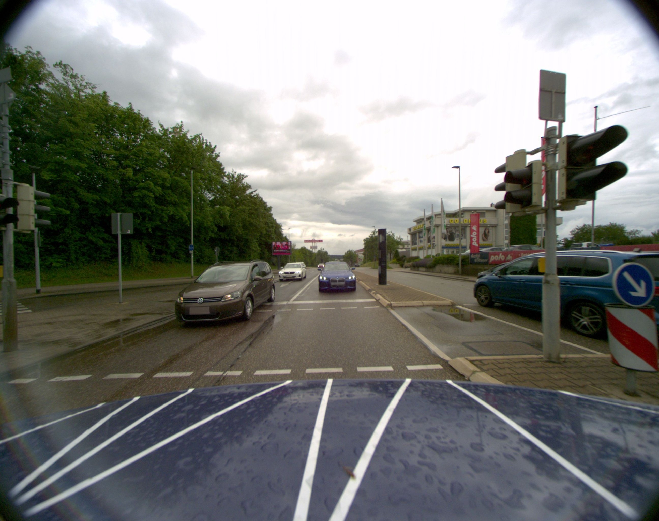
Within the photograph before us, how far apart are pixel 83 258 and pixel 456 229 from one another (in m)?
56.7

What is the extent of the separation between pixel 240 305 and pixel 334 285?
5471mm

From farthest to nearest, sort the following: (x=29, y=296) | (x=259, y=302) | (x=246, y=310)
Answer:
1. (x=29, y=296)
2. (x=259, y=302)
3. (x=246, y=310)

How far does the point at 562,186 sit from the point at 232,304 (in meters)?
6.29

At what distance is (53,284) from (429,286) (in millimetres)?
24717

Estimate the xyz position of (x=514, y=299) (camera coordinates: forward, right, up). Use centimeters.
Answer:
(588, 468, -91)

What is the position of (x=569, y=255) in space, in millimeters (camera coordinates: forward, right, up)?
(12456, 12847, 386)

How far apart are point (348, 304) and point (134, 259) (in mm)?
24477

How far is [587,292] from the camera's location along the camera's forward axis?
430 cm

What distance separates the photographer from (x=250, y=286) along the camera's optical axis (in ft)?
21.8

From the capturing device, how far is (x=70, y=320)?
661 centimetres

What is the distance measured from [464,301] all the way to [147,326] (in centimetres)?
1031

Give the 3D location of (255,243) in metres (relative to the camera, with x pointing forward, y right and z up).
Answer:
(41.06, -13.34, 3.53)

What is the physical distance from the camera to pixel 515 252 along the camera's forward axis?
16053 mm

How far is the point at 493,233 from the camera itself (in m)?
50.0

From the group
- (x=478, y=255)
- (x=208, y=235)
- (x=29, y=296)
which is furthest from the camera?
(x=208, y=235)

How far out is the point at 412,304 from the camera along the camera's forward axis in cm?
771

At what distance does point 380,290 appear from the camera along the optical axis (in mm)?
11297

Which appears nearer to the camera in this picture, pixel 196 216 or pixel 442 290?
pixel 442 290

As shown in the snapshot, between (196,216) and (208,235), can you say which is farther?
(208,235)

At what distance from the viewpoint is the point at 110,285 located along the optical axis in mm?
16080

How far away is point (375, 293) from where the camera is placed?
10.5m

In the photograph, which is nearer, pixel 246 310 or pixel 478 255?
pixel 246 310
